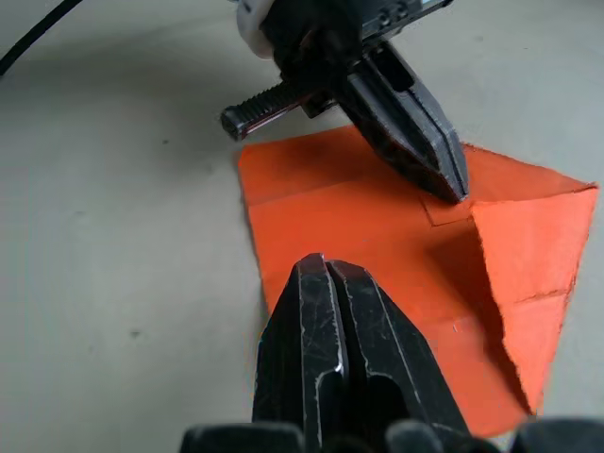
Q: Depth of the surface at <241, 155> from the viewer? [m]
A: Estimated at 0.194 meters.
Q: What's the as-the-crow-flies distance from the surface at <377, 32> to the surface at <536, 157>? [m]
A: They're about 0.099 meters apart.
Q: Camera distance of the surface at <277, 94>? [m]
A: Roughly 0.152 meters from the viewpoint.
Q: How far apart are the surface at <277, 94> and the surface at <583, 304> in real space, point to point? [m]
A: Roughly 0.141 meters in a straight line.
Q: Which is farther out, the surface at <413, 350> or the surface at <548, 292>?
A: The surface at <548, 292>, by depth.
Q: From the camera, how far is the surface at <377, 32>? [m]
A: Somewhere near 0.136 meters.
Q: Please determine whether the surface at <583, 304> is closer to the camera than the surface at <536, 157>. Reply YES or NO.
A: YES
